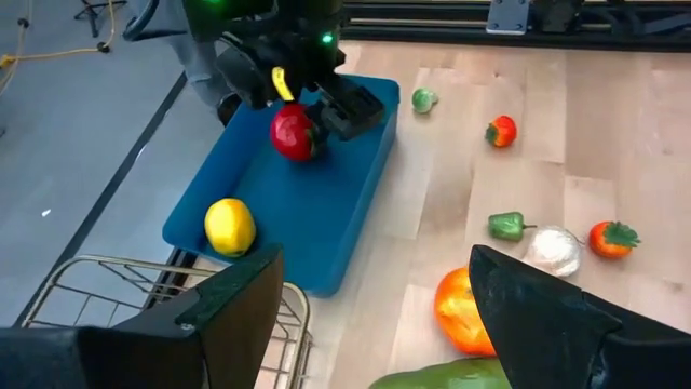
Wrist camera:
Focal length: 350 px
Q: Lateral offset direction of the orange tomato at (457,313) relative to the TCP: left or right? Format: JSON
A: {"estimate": "right"}
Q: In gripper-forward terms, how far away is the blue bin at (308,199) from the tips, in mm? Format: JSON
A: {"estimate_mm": 297}
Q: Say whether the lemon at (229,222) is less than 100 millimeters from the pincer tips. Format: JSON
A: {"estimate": false}
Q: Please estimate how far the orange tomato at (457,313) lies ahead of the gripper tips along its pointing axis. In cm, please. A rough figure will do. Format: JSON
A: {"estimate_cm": 13}
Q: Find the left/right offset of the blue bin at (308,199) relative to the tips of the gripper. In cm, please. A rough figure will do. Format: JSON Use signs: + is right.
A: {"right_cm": -6}
